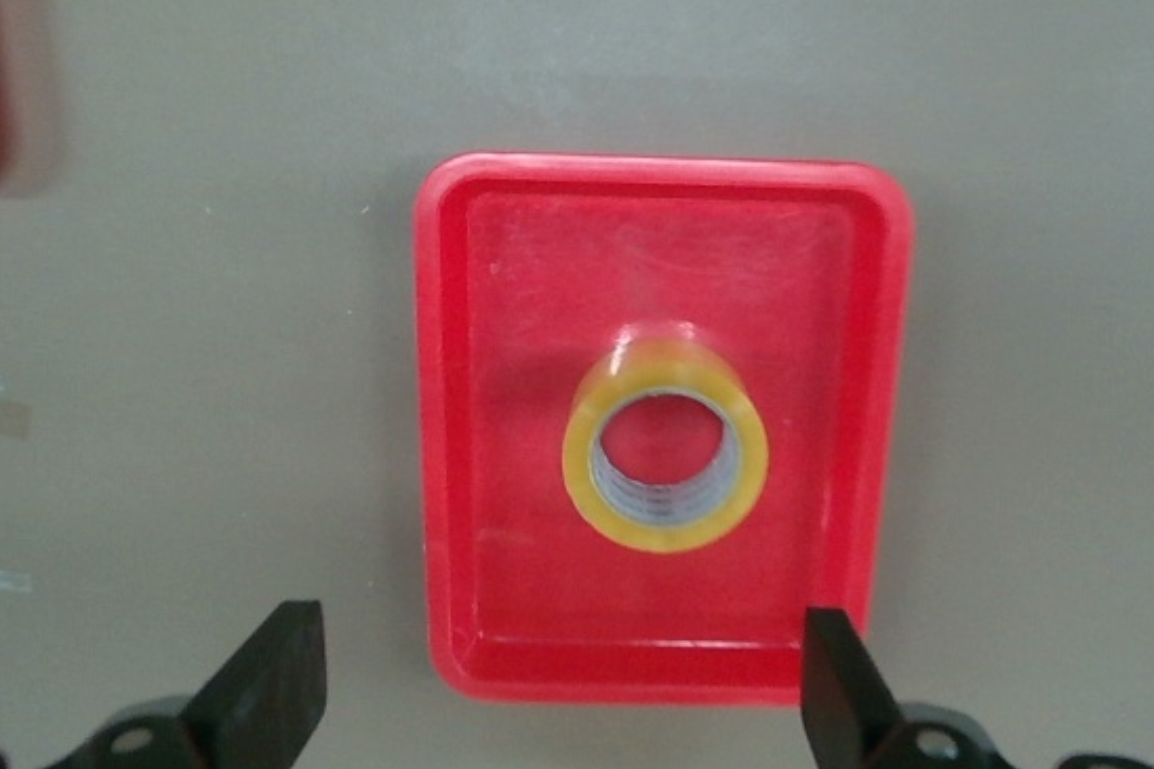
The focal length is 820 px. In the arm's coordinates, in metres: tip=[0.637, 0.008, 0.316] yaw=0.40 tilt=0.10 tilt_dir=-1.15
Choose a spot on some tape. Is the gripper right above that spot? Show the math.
Tape: pixel (689, 515)
Spot straight below the gripper: (600, 315)
Offset right in the image ≈ 0.049 m
Offset up in the image ≈ -0.108 m
Image right, in the arm's axes = (cos(yaw), sin(yaw)) = (cos(0.40), sin(0.40)) = (0.921, 0.389)
Image up, in the arm's axes = (-sin(yaw), cos(yaw)) = (-0.389, 0.921)
Move = offset right × image right + offset up × image up = 0.049 × (0.921, 0.389) + (-0.108) × (-0.389, 0.921) = (0.087, -0.080) m
New position = tip + move = (0.637, 0.008) + (0.087, -0.080) = (0.724, -0.072) m
Distance to move = √(0.087² + (-0.080)²) = 0.118 m
Lined up (within 0.02 m)? 0.118 ≥ 0.02, so no
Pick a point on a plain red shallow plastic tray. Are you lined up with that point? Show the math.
Plain red shallow plastic tray: pixel (548, 253)
Spot straight below the gripper: (600, 315)
Offset right in the image ≈ -0.029 m
Offset up in the image ≈ 0.036 m
Image right, in the arm's axes = (cos(yaw), sin(yaw)) = (cos(0.40), sin(0.40)) = (0.921, 0.389)
Image up, in the arm's axes = (-sin(yaw), cos(yaw)) = (-0.389, 0.921)
Move = offset right × image right + offset up × image up = -0.029 × (0.921, 0.389) + 0.036 × (-0.389, 0.921) = (-0.041, 0.022) m
New position = tip + move = (0.637, 0.008) + (-0.041, 0.022) = (0.596, 0.030) m
Distance to move = √((-0.041)² + 0.022²) = 0.047 m
Lined up (within 0.02 m)? 0.047 ≥ 0.02, so no
